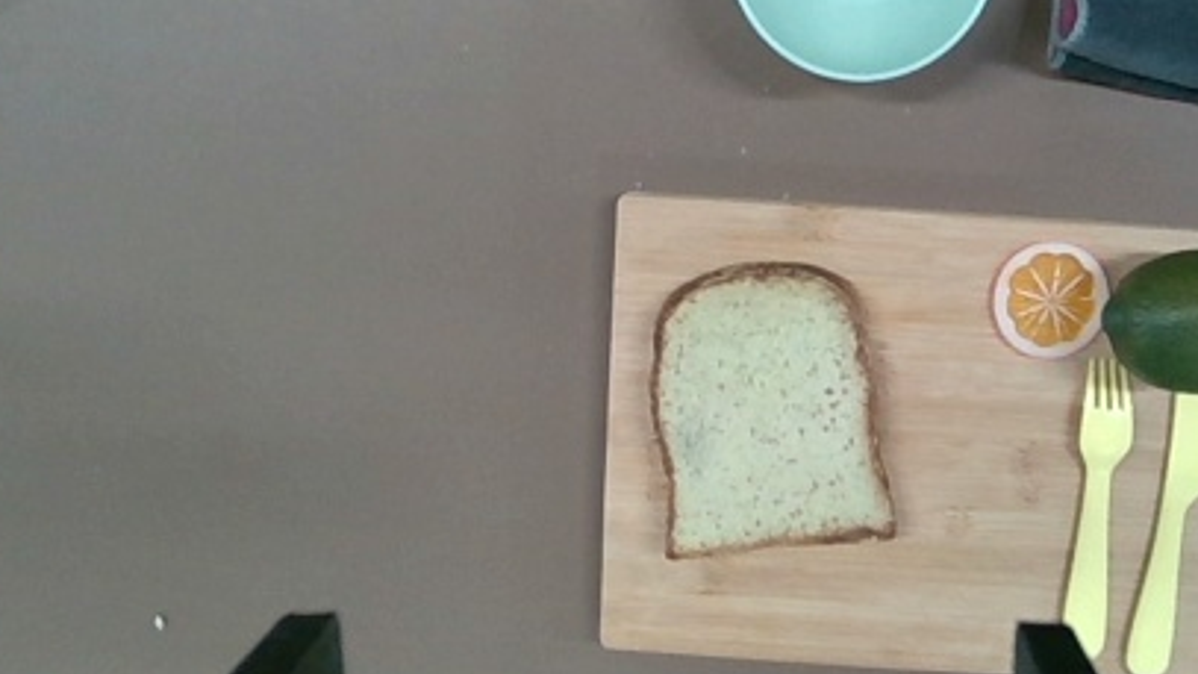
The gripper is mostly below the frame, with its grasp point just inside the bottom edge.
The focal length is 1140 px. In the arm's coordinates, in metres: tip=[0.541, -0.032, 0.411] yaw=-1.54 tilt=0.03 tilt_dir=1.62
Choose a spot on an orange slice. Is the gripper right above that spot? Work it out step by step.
Orange slice: at (1046, 289)
Going straight down, the gripper lands at: (756, 260)
Offset right in the image: about 0.143 m
Offset up in the image: about -0.015 m
Image right, in the arm's axes = (cos(yaw), sin(yaw)) = (cos(-1.54), sin(-1.54)) = (0.031, -1.000)
Image up, in the arm's axes = (-sin(yaw), cos(yaw)) = (1.000, 0.031)
Move = offset right * image right + offset up * image up = 0.143 * (0.031, -1.000) + (-0.015) * (1.000, 0.031) = (-0.011, -0.143) m
Goal = tip + move = (0.541, -0.032) + (-0.011, -0.143) = (0.530, -0.175) m
Distance to move = sqrt((-0.011)^2 + (-0.143)^2) = 0.143 m
Lined up (within 0.02 m)? 0.143 >= 0.02, so no
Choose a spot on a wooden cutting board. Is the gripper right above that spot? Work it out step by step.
Wooden cutting board: at (975, 419)
Going straight down, the gripper lands at: (756, 260)
Offset right in the image: about 0.110 m
Offset up in the image: about -0.081 m
Image right, in the arm's axes = (cos(yaw), sin(yaw)) = (cos(-1.54), sin(-1.54)) = (0.031, -1.000)
Image up, in the arm's axes = (-sin(yaw), cos(yaw)) = (1.000, 0.031)
Move = offset right * image right + offset up * image up = 0.110 * (0.031, -1.000) + (-0.081) * (1.000, 0.031) = (-0.078, -0.113) m
Goal = tip + move = (0.541, -0.032) + (-0.078, -0.113) = (0.463, -0.145) m
Distance to move = sqrt((-0.078)^2 + (-0.113)^2) = 0.137 m
Lined up (within 0.02 m)? 0.137 >= 0.02, so no
